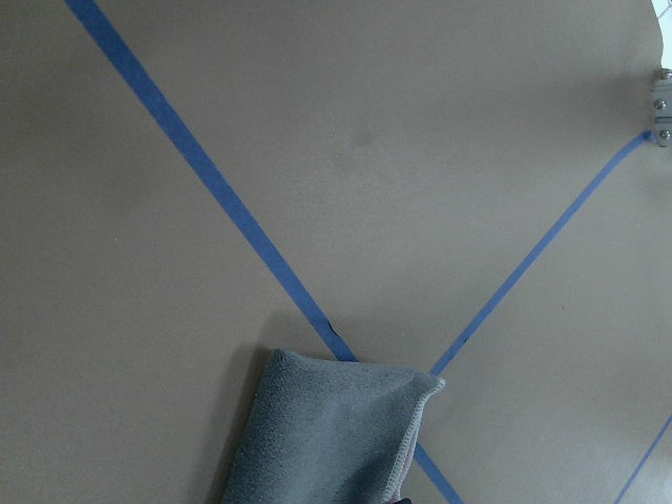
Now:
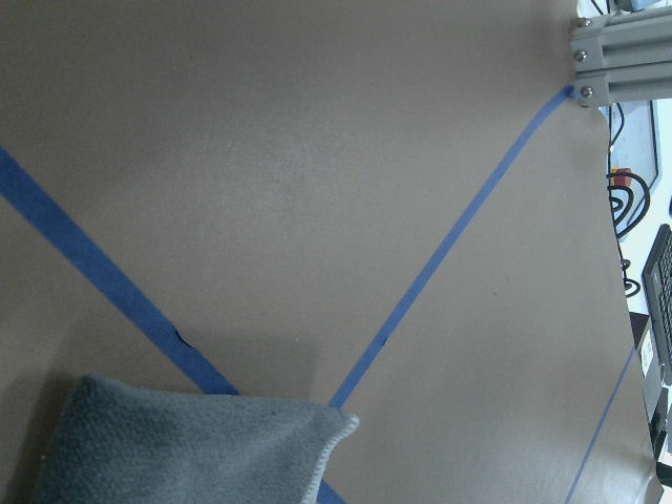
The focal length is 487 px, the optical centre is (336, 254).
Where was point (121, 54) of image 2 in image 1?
[311, 150]
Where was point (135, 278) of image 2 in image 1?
[308, 289]
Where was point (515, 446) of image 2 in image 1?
[573, 436]
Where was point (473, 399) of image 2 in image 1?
[537, 392]
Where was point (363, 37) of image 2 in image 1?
[467, 115]
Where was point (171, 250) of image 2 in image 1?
[329, 271]
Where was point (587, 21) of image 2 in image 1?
[669, 73]
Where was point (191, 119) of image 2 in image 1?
[347, 187]
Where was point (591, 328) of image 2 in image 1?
[658, 341]
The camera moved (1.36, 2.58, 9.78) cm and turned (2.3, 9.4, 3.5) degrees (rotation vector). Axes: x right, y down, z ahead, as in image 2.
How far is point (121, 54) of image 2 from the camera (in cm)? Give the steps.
Same point in image 1: (311, 150)
Lens distortion: small
With the camera's turn undone = (311, 150) rotated by (-2.3, -9.4, -3.5) degrees = (224, 172)
Parallax in y = 172 − 54 = 118 px
Pixels from centre = 172 − 254 = -82 px
Depth = (focal length × move down − pixels from centre × move ahead) / parallax = (487 × 2.58 − (-82) × 9.78) / 118 = (1256.46 − (-801.96)) / 118 = 2058.42 / 118 = 17.4 cm
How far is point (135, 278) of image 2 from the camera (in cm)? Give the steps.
Same point in image 1: (308, 289)
Lens distortion: small
With the camera's turn undone = (308, 289) rotated by (-2.3, -9.4, -3.5) degrees = (229, 314)
Parallax in x = 229 − 135 = 94 px
Pixels from centre = 229 − 336 = -107 px
Depth = (focal length × move right − pixels from centre × move ahead) / parallax = (487 × 1.36 − (-107) × 9.78) / 94 = (662.32 − (-1046.46)) / 94 = 1708.78 / 94 = 18.2 cm
